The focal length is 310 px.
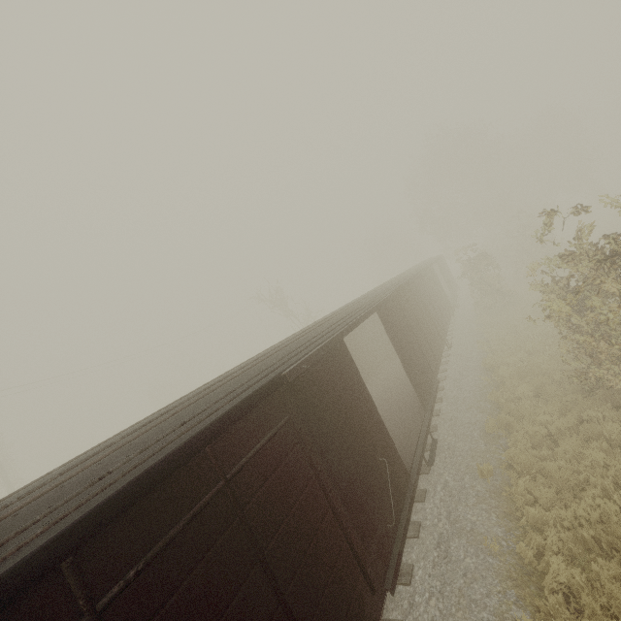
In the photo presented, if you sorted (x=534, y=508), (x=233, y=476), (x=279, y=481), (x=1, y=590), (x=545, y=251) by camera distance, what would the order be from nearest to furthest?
1. (x=1, y=590)
2. (x=233, y=476)
3. (x=279, y=481)
4. (x=534, y=508)
5. (x=545, y=251)

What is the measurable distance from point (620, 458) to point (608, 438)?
75 centimetres

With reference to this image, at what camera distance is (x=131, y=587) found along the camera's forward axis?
2.37 meters

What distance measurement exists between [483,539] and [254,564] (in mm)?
5361

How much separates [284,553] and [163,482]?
5.73 ft

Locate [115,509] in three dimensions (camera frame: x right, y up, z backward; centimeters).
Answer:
(-153, -157, -244)

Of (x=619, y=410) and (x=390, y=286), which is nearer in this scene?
(x=619, y=410)

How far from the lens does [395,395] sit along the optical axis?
11.5 metres

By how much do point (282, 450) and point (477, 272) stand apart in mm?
22577

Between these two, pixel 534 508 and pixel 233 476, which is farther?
pixel 534 508

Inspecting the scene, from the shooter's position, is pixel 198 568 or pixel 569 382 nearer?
pixel 198 568

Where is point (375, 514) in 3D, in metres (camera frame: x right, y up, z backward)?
(1.07, -3.39, -5.15)

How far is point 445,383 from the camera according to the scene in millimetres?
13555

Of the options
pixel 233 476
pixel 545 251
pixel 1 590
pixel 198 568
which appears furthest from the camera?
pixel 545 251

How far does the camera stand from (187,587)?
266 centimetres

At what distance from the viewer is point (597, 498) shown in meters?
5.85

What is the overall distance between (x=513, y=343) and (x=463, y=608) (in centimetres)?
1286

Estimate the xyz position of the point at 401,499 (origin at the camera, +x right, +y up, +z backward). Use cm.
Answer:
(176, -366, -602)

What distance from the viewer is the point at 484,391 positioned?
1187 centimetres

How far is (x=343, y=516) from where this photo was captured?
455 centimetres

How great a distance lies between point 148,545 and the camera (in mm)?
2559

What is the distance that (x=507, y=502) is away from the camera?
700cm

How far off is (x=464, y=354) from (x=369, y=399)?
39.1 ft
